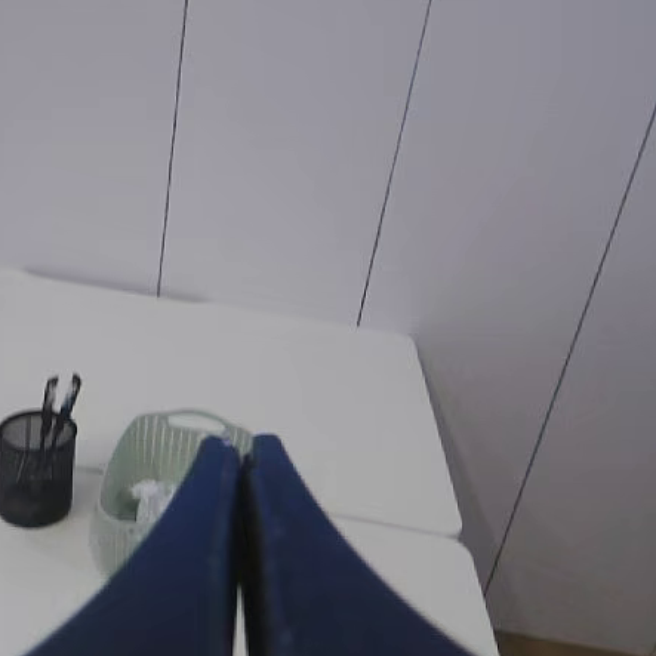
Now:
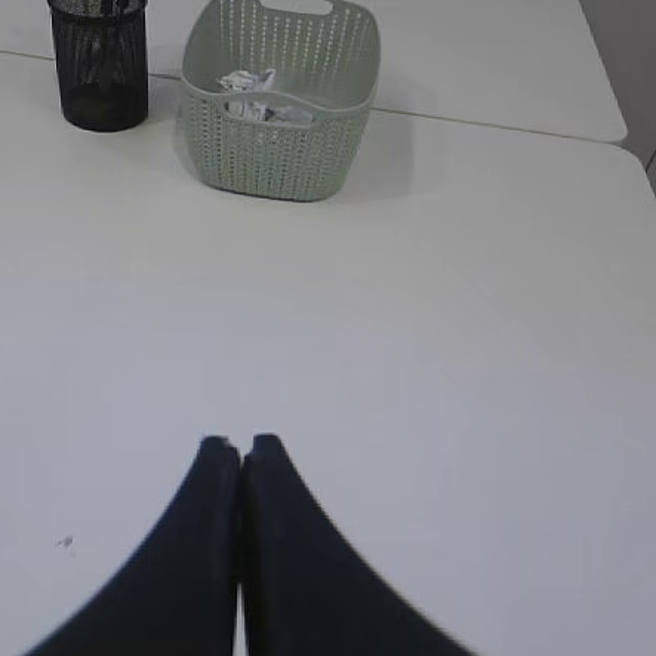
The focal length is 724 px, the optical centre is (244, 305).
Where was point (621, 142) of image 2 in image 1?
[456, 535]
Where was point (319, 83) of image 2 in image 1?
hidden
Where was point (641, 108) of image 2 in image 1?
[498, 460]
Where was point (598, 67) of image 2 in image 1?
[439, 458]
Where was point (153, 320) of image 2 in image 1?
out of view
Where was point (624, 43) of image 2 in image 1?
[475, 409]
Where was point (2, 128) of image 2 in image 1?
out of view
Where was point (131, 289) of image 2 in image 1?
out of view
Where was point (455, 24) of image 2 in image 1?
[328, 415]
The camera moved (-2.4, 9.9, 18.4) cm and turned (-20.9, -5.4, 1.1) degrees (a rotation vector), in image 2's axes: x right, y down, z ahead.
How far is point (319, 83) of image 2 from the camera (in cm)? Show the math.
In image 1: hidden, so can't triangulate
Estimated depth ~ 70.8 cm
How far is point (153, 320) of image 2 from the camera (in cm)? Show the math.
In image 1: out of view, so can't triangulate
Estimated depth ~ 48.5 cm
